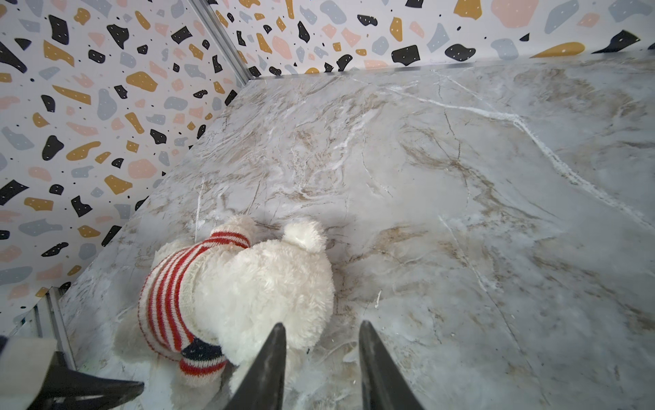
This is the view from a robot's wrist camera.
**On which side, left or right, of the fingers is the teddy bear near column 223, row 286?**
left

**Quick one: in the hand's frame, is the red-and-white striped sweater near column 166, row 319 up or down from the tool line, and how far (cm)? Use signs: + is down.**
12.5

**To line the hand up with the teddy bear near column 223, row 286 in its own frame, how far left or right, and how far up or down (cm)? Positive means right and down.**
-9.2, 8.1

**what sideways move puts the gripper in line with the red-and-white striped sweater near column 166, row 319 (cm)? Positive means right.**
-16.1

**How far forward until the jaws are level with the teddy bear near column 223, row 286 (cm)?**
10.3

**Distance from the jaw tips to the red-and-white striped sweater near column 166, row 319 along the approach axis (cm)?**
10.4

